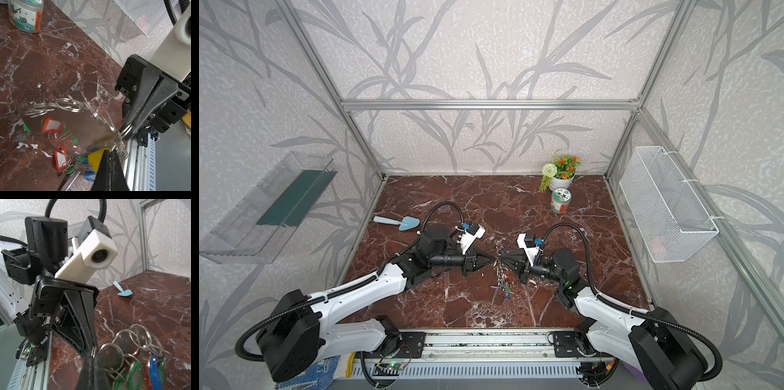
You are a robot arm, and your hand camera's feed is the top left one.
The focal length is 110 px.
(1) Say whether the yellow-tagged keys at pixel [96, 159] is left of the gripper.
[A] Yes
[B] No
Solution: [A]
